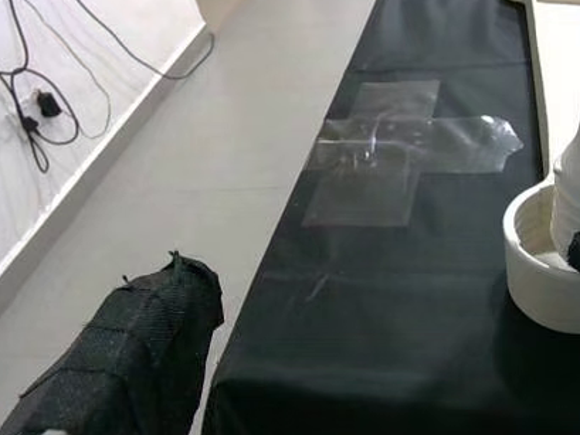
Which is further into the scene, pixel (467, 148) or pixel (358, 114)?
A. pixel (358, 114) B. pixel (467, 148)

A. pixel (358, 114)

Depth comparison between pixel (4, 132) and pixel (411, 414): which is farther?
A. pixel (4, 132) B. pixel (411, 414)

A. pixel (4, 132)

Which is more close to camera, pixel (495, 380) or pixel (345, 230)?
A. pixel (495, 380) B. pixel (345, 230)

A. pixel (495, 380)

